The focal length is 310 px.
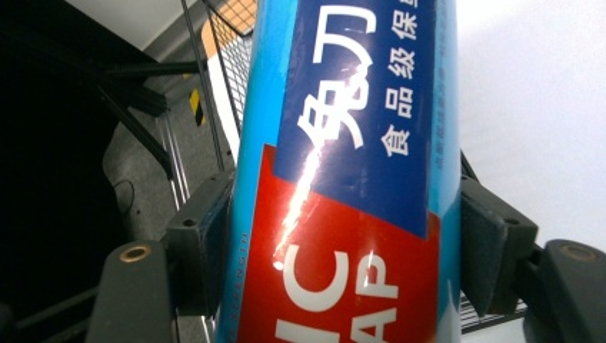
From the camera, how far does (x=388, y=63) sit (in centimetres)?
6.6

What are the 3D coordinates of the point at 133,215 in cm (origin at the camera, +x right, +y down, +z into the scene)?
(-75.0, 19.2, 136.5)

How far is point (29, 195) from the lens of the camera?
1066mm

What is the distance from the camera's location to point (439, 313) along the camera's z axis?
2.57 inches

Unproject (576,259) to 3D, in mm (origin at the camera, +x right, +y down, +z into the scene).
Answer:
(55, 18, 62)

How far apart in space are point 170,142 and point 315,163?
142.3 centimetres

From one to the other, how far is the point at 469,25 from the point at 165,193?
1.286 m

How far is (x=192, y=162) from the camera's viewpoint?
127.4cm

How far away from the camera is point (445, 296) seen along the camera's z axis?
0.219 feet

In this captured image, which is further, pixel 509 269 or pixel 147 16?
pixel 147 16

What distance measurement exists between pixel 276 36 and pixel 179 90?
4.813ft

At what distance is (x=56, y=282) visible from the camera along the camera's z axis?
1.011 metres

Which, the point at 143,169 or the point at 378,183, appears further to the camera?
the point at 143,169

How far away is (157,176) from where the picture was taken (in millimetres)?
1350

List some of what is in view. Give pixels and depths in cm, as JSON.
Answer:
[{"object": "tube", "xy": [343, 177], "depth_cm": 6.3}]

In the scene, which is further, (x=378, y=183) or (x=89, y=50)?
(x=89, y=50)

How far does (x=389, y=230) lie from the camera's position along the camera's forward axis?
0.203ft

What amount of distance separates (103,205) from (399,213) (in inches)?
60.25
